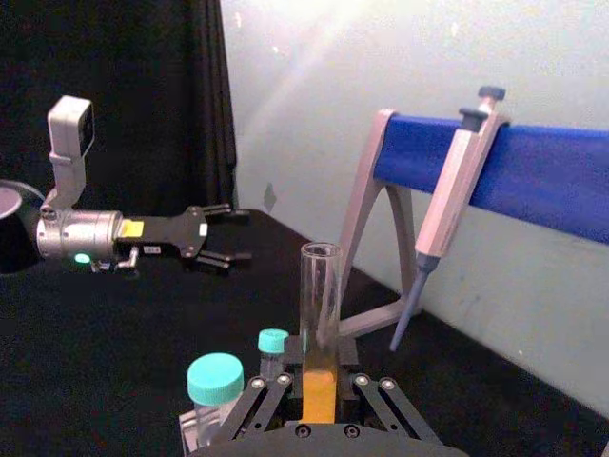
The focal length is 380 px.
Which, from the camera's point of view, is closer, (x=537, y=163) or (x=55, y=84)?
(x=537, y=163)

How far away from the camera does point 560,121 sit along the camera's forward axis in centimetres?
34.8

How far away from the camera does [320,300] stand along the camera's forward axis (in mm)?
139

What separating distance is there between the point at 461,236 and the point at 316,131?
0.34 metres

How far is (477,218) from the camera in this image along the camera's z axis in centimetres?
44.6

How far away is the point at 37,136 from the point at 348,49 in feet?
2.41

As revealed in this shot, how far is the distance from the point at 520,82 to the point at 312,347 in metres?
0.37

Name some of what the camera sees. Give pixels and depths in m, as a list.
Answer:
- test tube (321,310): 0.140 m

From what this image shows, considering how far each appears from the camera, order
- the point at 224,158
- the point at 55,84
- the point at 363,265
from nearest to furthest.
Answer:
the point at 363,265 < the point at 55,84 < the point at 224,158

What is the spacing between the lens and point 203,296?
554 mm

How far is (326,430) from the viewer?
99mm

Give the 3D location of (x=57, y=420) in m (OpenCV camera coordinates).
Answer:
(-0.223, 0.175, 0.338)

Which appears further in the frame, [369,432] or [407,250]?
[407,250]

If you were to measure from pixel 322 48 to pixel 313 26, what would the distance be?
4.6 centimetres

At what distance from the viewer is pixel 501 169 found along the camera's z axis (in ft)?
0.93

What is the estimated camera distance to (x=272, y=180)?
880 mm

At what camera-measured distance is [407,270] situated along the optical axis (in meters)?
0.50

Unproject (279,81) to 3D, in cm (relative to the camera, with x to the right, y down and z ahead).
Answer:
(-4.8, -30.6, 77.6)
